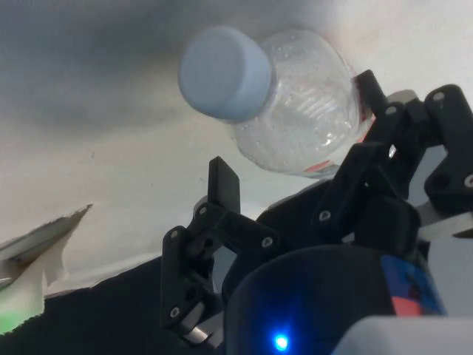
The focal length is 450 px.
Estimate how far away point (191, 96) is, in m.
0.164
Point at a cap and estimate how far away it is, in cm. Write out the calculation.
Location: (225, 69)
Endpoints: (184, 54), (267, 95)
Size in pixels = √((267 - 184)² + (95 - 54)²) = 93 px
True size ≈ 3.4 cm
Depth = focal length · true size / size in pixels = 450 · 3.4 / 93 = 16.5 cm
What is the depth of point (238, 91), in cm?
15.7
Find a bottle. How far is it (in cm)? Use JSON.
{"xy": [284, 92], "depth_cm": 18.0}
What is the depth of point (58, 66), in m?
0.181
